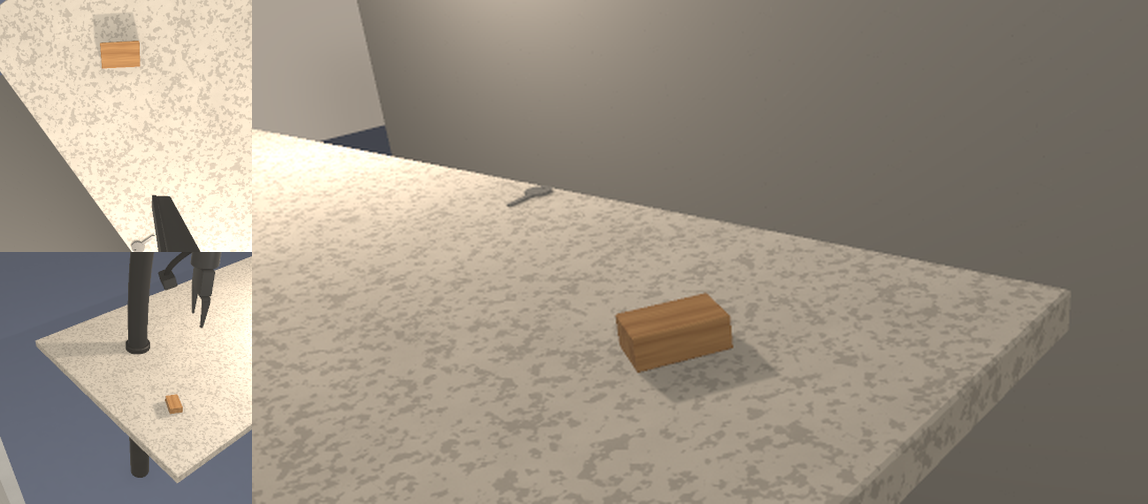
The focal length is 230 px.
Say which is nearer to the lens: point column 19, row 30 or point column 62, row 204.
point column 19, row 30
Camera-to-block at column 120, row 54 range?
339 mm
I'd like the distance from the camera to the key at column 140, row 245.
490 mm
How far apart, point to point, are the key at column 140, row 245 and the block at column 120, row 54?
375 mm
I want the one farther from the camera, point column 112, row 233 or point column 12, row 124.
point column 112, row 233
